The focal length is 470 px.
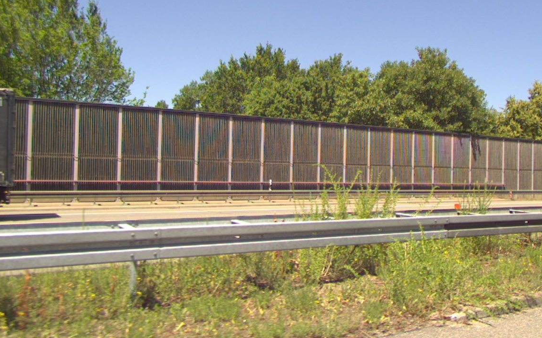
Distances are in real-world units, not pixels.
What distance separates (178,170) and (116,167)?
125 inches

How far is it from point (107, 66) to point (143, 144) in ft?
28.1

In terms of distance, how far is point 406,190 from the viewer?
102 feet

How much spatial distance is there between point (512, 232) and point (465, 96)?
31.1 m

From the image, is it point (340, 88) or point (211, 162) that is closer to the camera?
point (211, 162)

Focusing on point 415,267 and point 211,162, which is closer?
point 415,267

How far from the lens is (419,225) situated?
6.07 meters

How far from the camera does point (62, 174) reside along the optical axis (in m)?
15.2

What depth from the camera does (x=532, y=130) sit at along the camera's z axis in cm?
4666

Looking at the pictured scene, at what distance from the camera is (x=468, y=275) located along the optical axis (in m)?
5.15

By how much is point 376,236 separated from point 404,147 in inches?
1107

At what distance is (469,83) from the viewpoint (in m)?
37.6

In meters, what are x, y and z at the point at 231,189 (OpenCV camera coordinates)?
(-2.11, 1.04, 25.05)

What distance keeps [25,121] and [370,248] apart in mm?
12413

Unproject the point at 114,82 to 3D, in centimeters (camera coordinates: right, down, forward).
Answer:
(-904, -479, 2706)

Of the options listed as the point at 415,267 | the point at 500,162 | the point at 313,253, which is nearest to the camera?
the point at 415,267

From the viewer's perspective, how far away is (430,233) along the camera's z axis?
6.33 metres

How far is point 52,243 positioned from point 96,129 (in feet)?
65.4

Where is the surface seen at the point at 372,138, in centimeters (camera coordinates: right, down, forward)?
(686, -195, 3139)

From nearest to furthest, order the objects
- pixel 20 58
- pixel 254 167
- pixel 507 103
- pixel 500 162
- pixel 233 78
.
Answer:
pixel 20 58
pixel 254 167
pixel 500 162
pixel 507 103
pixel 233 78

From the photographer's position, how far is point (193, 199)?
24657 millimetres

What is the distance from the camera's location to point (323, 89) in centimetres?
4372

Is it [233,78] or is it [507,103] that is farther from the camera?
[233,78]
